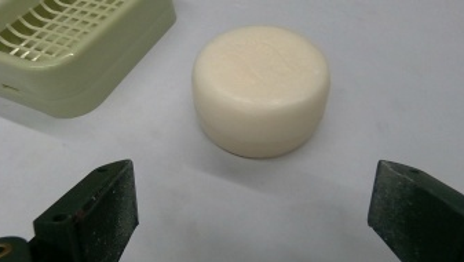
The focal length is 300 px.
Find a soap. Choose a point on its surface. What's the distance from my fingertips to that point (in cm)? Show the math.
Where the fingertips would meet: pixel (251, 182), depth ≈ 11.2 cm
Soap: pixel (260, 88), depth ≈ 12.6 cm
Forward = object depth − fingertip depth = 12.6 − 11.2 = 1.4 cm
Right of the fingertips ≈ 0.5 cm
Down from the fingertips ≈ -3.9 cm
Distance = √(forward² + right² + down²) = √(1.4² + 0.5² + (-3.9)²) = 4.2 cm
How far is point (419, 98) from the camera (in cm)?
17.2
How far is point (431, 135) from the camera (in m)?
0.158
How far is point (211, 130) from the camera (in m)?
0.142
